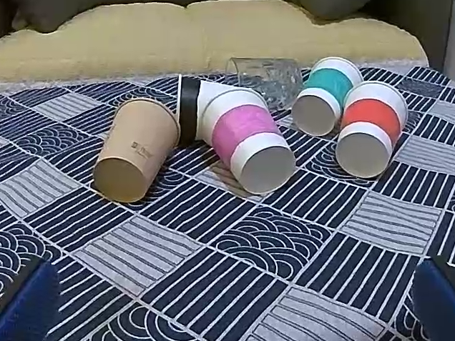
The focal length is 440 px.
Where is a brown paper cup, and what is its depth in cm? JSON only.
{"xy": [136, 149], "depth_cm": 37.3}
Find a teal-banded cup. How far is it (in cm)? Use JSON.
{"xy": [325, 86], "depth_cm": 49.6}
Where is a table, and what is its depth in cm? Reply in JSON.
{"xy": [164, 291], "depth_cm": 28.7}
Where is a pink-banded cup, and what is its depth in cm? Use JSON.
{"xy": [248, 136], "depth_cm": 38.7}
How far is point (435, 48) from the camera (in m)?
1.10
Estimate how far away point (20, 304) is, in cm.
8.7
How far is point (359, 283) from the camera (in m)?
0.30
